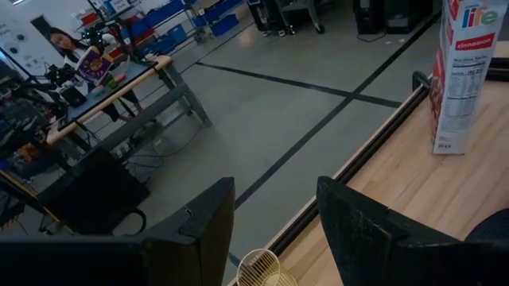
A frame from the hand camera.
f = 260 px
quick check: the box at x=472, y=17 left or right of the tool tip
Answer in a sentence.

I'd say right.

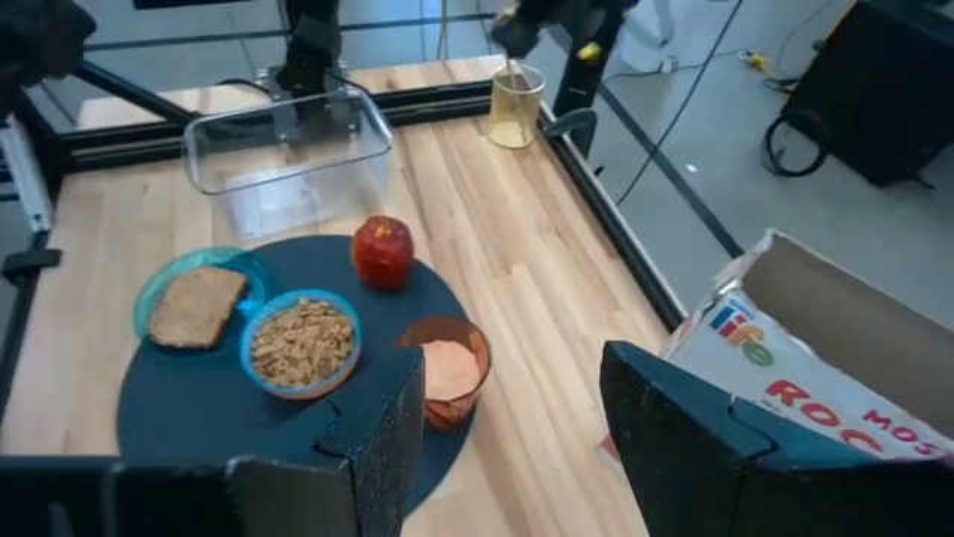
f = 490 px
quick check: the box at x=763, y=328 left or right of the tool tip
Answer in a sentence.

I'd say right.

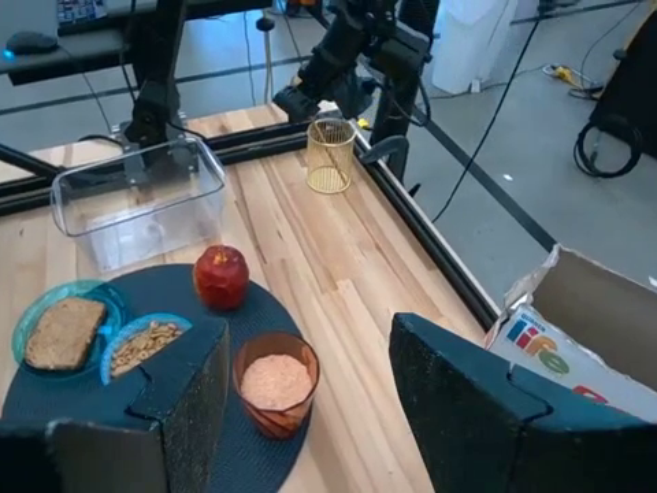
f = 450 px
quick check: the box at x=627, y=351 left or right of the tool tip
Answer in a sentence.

I'd say right.

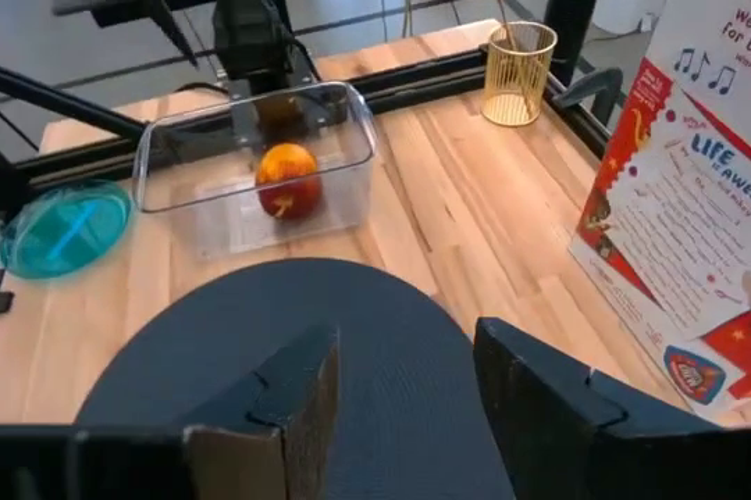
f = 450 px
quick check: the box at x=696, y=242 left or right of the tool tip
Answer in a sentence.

I'd say right.

